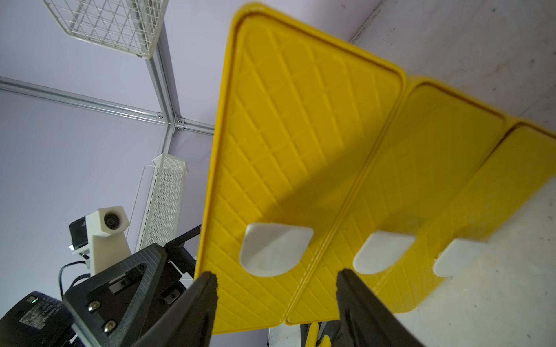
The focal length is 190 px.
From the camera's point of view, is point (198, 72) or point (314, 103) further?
point (198, 72)

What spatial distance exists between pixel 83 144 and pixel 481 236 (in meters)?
0.873

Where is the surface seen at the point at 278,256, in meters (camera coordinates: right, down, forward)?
(0.002, 0.046, 0.110)

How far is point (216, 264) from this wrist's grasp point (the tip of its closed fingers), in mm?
37

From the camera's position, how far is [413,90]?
79 millimetres

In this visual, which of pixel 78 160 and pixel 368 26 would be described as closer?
pixel 368 26

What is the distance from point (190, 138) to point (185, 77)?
257mm

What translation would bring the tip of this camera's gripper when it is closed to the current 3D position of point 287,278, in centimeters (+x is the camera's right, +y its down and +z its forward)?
(0.8, 1.6, 3.2)

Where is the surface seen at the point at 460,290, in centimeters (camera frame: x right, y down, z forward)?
(16.8, 10.2, 17.5)

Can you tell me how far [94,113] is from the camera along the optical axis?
619mm

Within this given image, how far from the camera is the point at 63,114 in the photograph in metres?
0.592

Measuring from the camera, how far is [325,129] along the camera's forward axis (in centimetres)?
8.1

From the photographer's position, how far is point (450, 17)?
21.5 cm

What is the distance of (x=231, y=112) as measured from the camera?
0.072 m

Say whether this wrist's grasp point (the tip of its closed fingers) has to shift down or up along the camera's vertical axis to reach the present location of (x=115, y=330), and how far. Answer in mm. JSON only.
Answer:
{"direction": "down", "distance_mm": 68}

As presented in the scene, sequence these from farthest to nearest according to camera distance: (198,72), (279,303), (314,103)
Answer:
1. (198,72)
2. (279,303)
3. (314,103)

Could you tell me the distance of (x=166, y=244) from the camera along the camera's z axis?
275 mm

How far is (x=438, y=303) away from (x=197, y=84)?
60.8 cm

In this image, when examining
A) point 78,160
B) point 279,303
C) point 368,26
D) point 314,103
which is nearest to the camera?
point 314,103

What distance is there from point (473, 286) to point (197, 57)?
55.8cm

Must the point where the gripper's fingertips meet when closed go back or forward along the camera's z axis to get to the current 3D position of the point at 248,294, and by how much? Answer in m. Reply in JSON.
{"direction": "forward", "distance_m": 0.032}

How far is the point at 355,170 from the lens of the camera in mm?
95

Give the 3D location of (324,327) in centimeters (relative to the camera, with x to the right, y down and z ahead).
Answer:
(7.8, 23.1, 30.4)

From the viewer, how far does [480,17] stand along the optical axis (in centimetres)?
18.9

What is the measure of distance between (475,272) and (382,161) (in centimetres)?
16.5

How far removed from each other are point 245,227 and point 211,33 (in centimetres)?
41.7

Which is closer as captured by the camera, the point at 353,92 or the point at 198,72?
the point at 353,92
